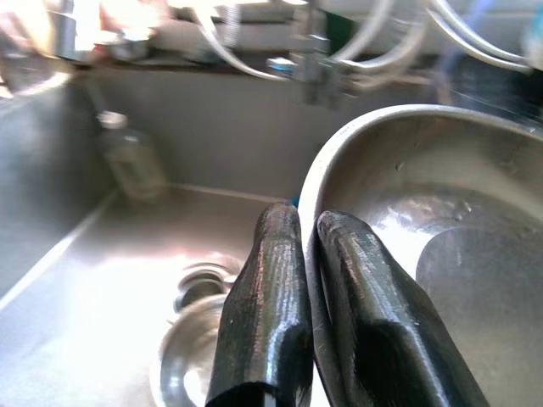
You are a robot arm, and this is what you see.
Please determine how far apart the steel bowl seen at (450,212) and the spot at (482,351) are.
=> 2.5 inches
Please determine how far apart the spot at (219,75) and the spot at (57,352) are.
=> 16.4 inches
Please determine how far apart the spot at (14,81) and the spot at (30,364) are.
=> 15.6 inches
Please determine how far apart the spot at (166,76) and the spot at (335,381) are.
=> 20.4 inches
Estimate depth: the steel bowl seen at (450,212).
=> 6.3 inches
